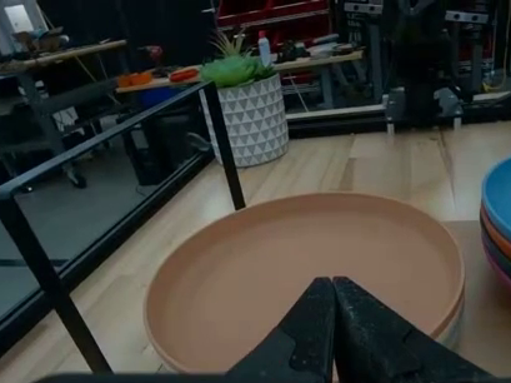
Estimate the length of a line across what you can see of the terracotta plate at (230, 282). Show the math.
True size ≈ 18.4 cm
Edges: (147, 301), (459, 252)
Size in pixels = √((459 - 147)² + (301 - 252)²) = 316 px
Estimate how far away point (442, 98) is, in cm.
66.3
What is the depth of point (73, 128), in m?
3.645
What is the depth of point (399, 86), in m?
0.681
